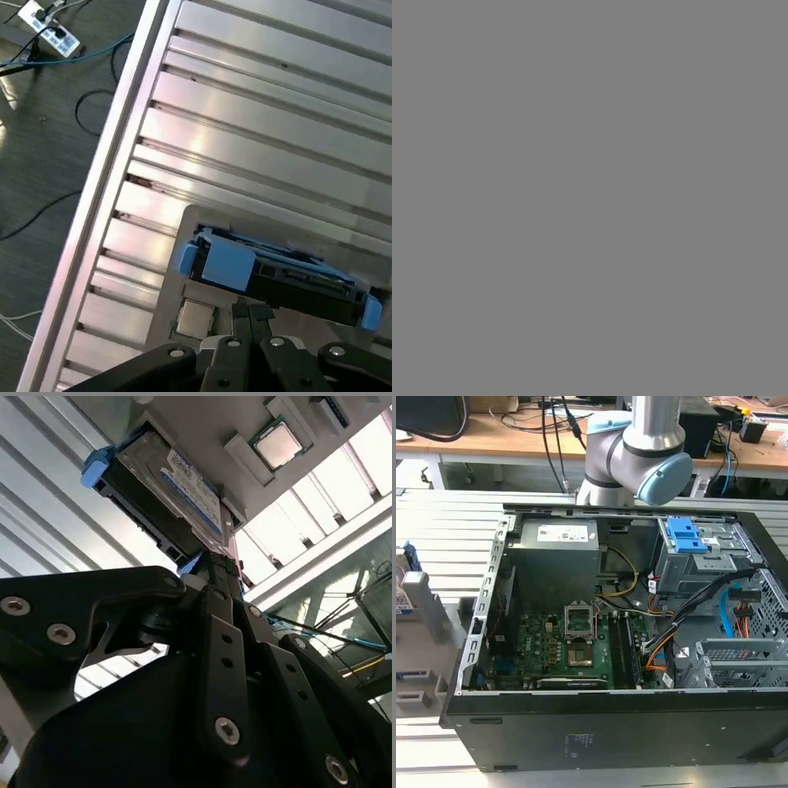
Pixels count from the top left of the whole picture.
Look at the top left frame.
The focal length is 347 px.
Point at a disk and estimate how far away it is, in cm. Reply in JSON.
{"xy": [277, 275], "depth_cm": 19.9}
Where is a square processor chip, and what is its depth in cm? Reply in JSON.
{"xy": [196, 320], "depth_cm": 33.3}
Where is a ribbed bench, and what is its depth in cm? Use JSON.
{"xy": [325, 96], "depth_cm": 36.2}
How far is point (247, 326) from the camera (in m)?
0.136
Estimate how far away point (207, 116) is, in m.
0.359
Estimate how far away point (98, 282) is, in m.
0.352
